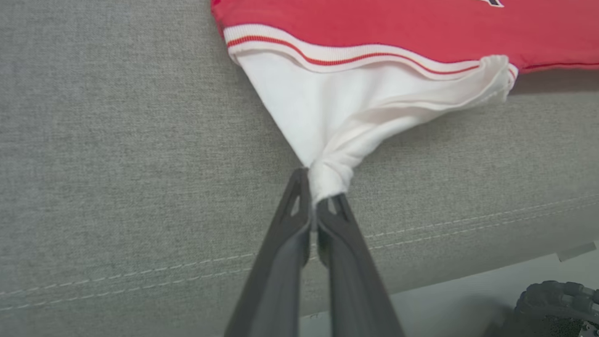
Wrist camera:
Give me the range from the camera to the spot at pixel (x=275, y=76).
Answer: Estimated at 14.8 cm.
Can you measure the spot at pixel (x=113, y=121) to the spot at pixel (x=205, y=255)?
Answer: Approximately 7.9 cm.
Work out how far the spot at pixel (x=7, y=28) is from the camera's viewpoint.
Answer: Close to 14.3 cm.
